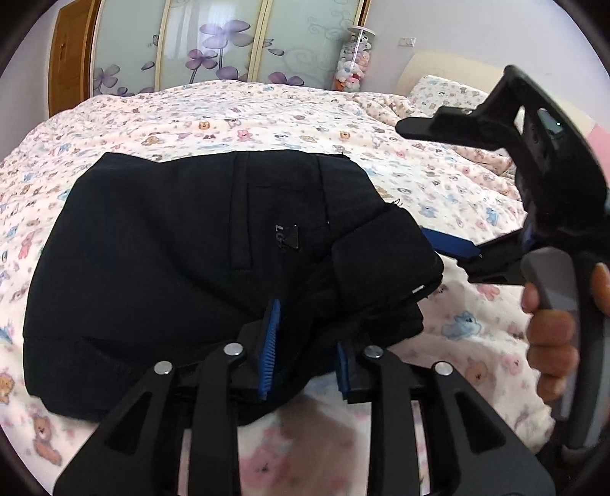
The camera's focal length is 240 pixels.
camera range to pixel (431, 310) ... 0.179 m
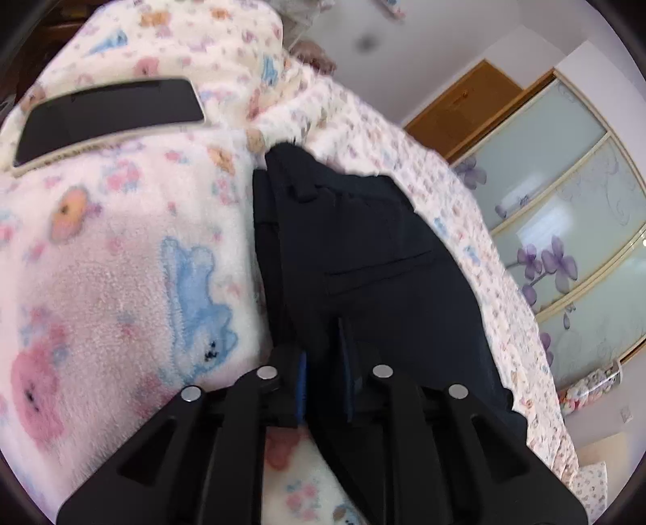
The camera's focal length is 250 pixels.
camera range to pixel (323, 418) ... 0.097 m
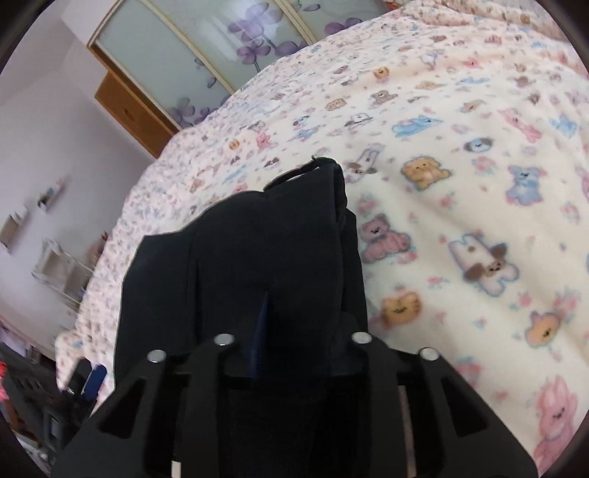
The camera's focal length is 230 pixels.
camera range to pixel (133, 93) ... 1.481 m
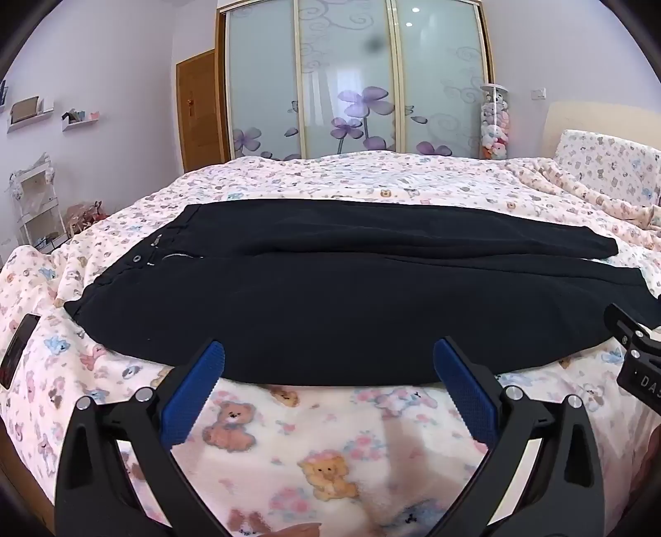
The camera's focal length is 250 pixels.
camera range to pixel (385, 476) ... 0.090 m
